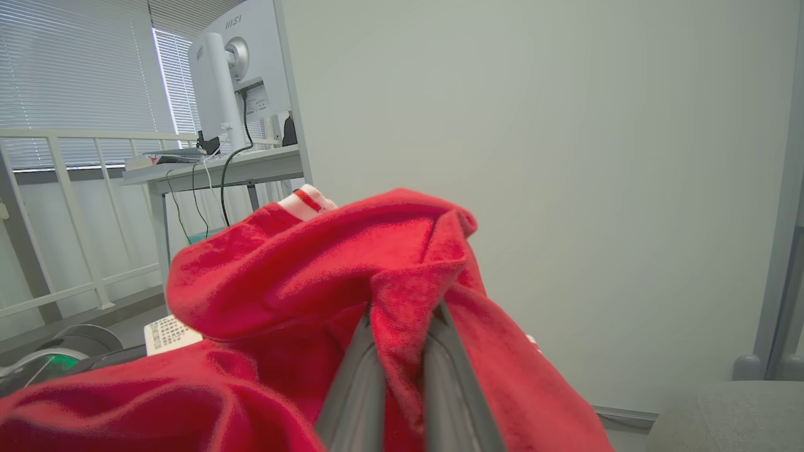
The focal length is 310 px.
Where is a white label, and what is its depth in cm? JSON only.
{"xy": [258, 96], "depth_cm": 101.7}
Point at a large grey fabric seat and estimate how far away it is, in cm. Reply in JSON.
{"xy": [741, 416], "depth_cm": 32.5}
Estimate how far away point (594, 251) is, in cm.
61.4
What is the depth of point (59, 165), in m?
1.394
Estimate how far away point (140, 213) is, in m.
1.751
